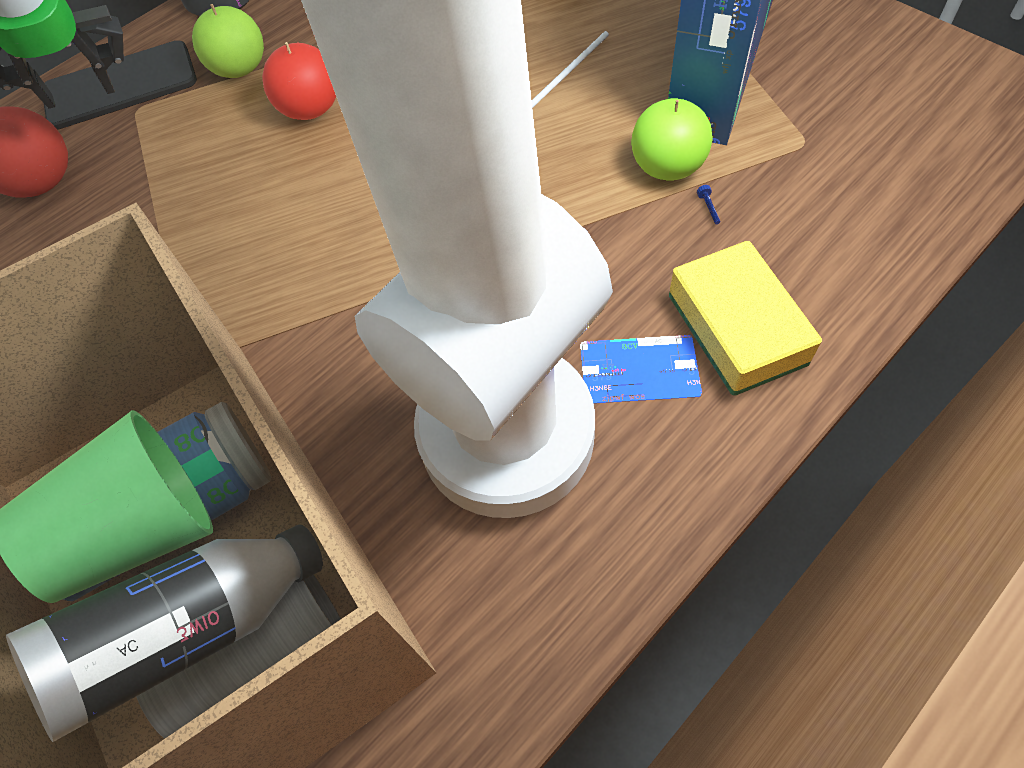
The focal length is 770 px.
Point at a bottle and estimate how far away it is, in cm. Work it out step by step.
Location: (155, 625)
Opposite edges: (148, 570), (194, 663)
Size in pixels = √((194 − 148)² + (663 − 570)²) = 104 px
Real size ≈ 5.2 cm
Depth = focal length × real size / size in pixels = 770 × 5.2 / 104 = 38.5 cm
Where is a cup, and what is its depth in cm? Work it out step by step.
Location: (101, 513)
Opposite edges: (19, 581), (180, 465)
Size in pixels = √((180 − 19)² + (581 − 465)²) = 198 px
Real size ≈ 10.6 cm
Depth = focal length × real size / size in pixels = 770 × 10.6 / 198 = 41.2 cm
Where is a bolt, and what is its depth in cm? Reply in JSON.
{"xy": [706, 194], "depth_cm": 65.1}
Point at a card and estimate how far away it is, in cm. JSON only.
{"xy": [640, 369], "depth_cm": 58.1}
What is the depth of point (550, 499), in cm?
51.9
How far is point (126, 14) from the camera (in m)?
2.205
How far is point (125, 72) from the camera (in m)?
0.783
